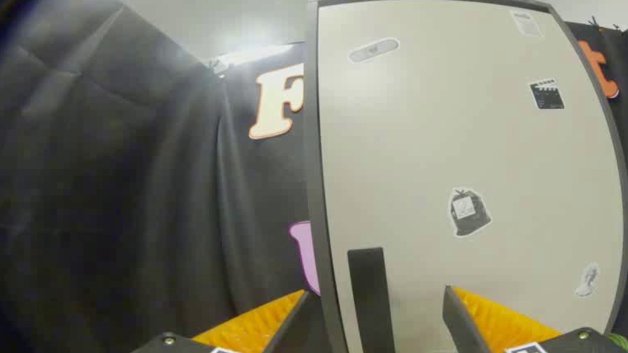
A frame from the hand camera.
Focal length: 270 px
How much greater is the camera distance to the surface at (217, 185) than to the shoe cabinet at (473, 209)?
Answer:
approximately 72.8 cm
Is the paper label at (527, 23) less than 9 cm away from where the picture was taken?
Answer:
no
what depth is the door at (506, 151) at
Answer:
approximately 21.0 cm
How much further away from here is the surface at (224, 317) than the surface at (379, 113)?
Answer:
approximately 51.7 cm
Okay, the surface at (590, 55) versus the surface at (370, 329): which one's closer to the camera?
Answer:
the surface at (370, 329)
closest to cam between the surface at (519, 113) and the surface at (208, 182)?
Answer:
the surface at (519, 113)
How far does the surface at (208, 182) sit from the paper label at (527, 23)?
Answer:
approximately 98.4 cm
Quick check: how far is the shoe cabinet at (473, 209) from the door at (506, 151)?
Answer:
approximately 7.4 cm
